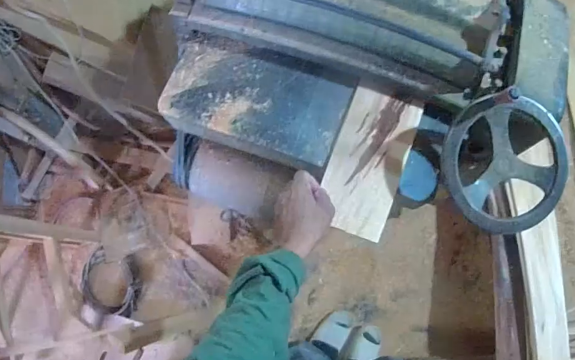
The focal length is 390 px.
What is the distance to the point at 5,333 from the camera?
2.506 ft

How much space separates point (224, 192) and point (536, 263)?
3.065ft

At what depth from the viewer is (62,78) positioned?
107.5cm

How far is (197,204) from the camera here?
53.14 inches

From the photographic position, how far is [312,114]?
672 millimetres

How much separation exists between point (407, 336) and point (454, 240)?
395 millimetres

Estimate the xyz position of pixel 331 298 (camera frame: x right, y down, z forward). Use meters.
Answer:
(0.147, 0.408, 1.286)

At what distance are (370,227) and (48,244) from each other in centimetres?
105.1

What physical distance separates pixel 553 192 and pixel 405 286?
87.4 cm

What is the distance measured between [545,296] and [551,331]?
0.358 feet

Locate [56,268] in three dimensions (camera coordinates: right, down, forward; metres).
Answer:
(-0.770, 0.261, 1.072)

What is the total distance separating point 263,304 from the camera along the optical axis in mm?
441

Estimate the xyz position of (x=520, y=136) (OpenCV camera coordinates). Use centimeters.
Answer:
(46.3, -9.7, 66.8)

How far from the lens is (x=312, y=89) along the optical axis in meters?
0.685

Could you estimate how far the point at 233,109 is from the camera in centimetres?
68.7

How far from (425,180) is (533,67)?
0.926 feet

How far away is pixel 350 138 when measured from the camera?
65.0 cm

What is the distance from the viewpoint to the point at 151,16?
1.200 m
